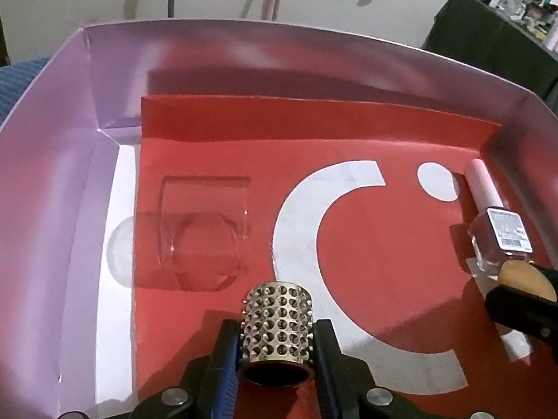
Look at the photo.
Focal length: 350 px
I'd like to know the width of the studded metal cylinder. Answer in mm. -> 22
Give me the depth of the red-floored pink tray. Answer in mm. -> 92
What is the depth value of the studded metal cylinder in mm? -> 104
